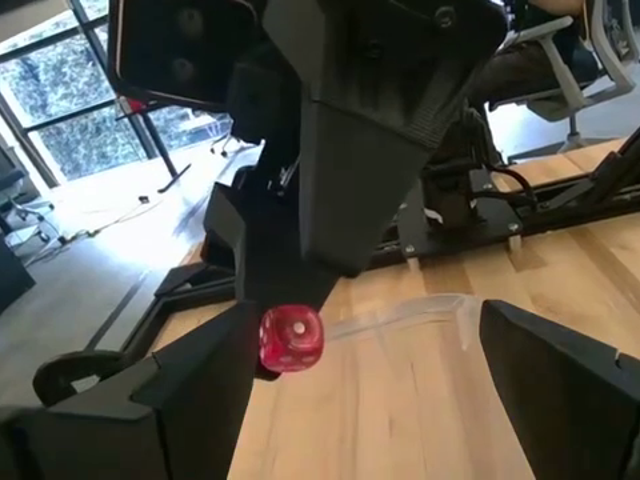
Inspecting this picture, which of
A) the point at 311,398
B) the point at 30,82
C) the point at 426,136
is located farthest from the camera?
the point at 30,82

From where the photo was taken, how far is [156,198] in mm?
4112

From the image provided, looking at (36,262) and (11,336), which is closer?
(11,336)

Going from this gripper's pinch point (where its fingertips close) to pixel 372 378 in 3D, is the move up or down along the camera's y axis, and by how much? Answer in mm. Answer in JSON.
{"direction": "down", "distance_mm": 94}

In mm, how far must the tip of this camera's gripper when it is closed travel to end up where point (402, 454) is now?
221

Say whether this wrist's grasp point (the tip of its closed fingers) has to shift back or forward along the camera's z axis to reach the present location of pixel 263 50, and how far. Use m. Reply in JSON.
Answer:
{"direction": "forward", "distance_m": 0.041}

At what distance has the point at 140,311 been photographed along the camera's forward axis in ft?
7.839

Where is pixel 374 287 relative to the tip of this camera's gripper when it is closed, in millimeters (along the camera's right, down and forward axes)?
(44, 31, 352)

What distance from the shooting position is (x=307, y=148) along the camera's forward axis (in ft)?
0.298

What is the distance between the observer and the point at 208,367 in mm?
73

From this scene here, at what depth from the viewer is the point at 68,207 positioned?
442.3cm

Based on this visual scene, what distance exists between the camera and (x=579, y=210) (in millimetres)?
433

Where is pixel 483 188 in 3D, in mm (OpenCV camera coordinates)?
(179, -56, 466)

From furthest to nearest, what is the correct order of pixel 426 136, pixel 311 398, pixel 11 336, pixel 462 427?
pixel 11 336
pixel 311 398
pixel 462 427
pixel 426 136

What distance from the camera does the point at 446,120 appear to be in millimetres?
99

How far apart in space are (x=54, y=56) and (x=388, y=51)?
4920 millimetres

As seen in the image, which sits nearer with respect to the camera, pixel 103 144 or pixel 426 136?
pixel 426 136

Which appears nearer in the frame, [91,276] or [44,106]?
[91,276]

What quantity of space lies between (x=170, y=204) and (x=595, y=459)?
4.044 metres

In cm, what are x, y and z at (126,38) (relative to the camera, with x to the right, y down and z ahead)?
(-6.3, -6.6, 14.3)

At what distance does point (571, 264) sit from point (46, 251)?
4.149 m

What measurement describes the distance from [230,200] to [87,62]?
4725mm

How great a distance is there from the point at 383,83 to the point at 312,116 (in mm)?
20

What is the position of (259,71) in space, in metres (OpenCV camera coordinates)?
(-0.021, -0.059, 0.151)

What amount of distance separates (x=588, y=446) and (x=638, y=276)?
1.200ft

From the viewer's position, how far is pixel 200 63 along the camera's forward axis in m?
0.154

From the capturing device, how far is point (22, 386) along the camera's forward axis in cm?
211.8
